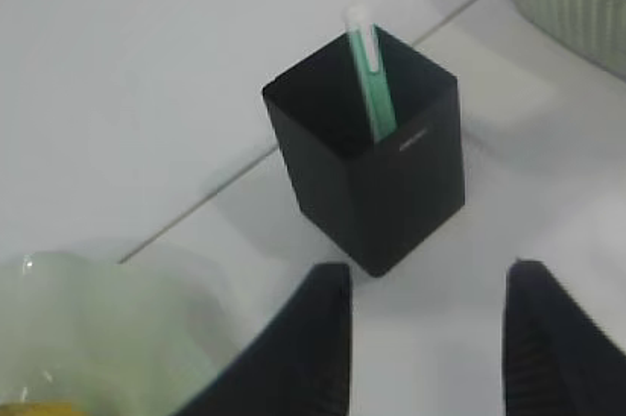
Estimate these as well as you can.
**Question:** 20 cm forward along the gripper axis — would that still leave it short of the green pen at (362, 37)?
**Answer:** Yes

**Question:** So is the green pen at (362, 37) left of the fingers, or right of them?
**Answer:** Left

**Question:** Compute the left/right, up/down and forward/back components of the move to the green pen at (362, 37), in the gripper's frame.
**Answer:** Left by 3.1 cm, then down by 2.9 cm, then forward by 28.5 cm

